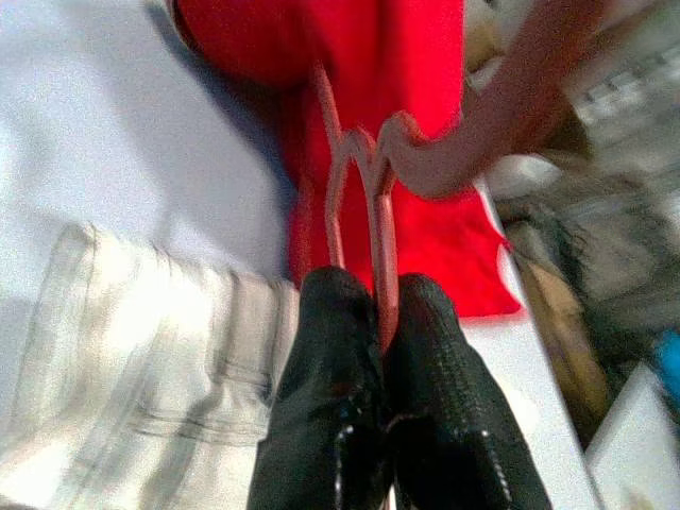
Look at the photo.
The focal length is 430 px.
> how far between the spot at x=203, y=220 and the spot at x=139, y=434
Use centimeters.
I get 12.6 cm.
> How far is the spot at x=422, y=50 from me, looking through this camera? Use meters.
Somewhere near 0.239 m.
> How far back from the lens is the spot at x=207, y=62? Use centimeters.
Its depth is about 29.7 cm.
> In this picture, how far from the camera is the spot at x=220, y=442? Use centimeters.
I'd estimate 17.6 cm.
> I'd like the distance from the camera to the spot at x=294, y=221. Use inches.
Roughly 11.8 in.
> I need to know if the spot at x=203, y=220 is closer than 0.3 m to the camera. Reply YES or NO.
YES.
